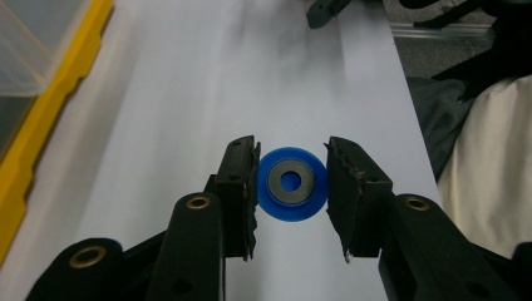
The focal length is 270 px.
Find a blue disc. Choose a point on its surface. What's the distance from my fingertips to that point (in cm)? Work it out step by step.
Where the fingertips would meet: at (289, 168), depth ≈ 11.4 cm
Blue disc: at (289, 212), depth ≈ 8.7 cm
Ahead = object depth − fingertip depth = 8.7 − 11.4 = -2.7 cm
Right of the fingertips ≈ -0.2 cm
Down from the fingertips ≈ 1.2 cm
Total distance = √(ahead² + right² + down²) = √((-2.7)² + (-0.2)² + 1.2²) = 3.0 cm
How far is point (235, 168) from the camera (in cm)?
8.0
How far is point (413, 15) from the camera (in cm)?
122.7
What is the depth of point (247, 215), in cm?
7.6
